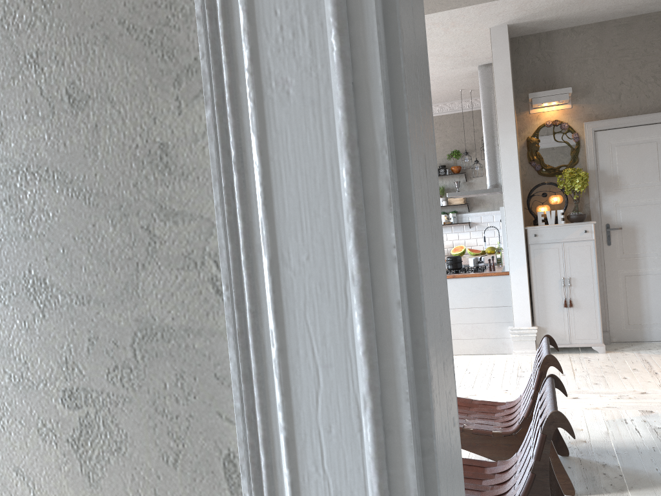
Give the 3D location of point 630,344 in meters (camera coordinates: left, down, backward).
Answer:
(-2.81, 0.98, -5.83)

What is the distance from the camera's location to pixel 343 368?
0.58 metres

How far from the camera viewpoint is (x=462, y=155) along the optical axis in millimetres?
9229

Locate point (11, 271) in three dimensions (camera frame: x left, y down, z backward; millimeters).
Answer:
(440, 30, -733)

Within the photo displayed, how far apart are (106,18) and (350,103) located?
1.08 feet

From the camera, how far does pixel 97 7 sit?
0.67 m

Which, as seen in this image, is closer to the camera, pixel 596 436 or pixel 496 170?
pixel 596 436

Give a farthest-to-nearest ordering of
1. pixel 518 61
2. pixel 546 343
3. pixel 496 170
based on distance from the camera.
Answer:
pixel 496 170 > pixel 518 61 > pixel 546 343

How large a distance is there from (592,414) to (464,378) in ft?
4.42

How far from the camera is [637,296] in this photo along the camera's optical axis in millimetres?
5843

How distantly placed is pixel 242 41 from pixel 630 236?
6.00 m

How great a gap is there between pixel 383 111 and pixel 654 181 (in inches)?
236

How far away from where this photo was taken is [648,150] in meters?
5.74

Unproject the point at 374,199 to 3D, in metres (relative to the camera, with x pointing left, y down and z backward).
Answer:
(-0.02, -0.05, -0.57)

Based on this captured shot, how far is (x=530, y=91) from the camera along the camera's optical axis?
19.9 ft

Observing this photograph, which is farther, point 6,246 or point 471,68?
point 471,68

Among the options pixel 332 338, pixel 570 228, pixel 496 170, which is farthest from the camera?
pixel 496 170

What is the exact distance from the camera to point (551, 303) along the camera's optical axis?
5720mm

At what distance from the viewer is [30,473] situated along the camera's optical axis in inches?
29.2

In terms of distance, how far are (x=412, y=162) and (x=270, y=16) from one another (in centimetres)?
21

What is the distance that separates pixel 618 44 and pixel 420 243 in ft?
20.2

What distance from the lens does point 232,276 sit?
1.99 ft

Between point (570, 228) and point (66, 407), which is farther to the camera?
point (570, 228)
